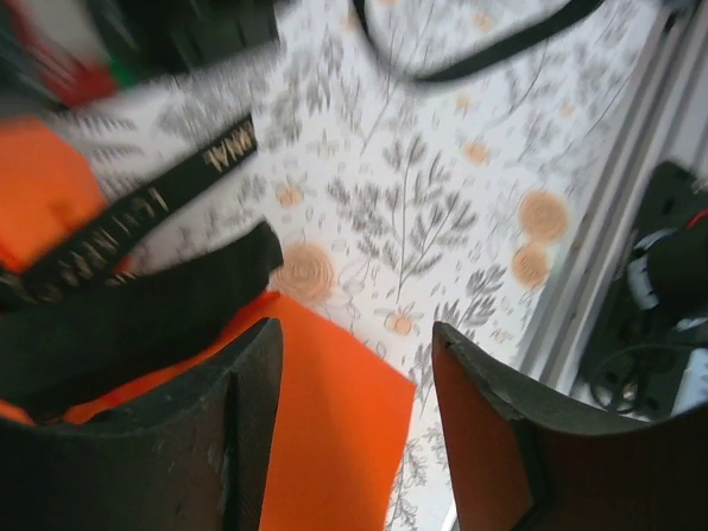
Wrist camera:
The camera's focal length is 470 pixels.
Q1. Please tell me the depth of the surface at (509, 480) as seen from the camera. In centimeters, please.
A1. roughly 7.3 cm

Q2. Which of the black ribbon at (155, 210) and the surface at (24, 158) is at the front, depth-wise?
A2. the surface at (24, 158)

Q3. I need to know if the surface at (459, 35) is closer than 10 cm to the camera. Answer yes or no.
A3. no

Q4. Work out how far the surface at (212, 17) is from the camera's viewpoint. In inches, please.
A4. roughly 2.7 in

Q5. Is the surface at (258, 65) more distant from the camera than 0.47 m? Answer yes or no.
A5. no

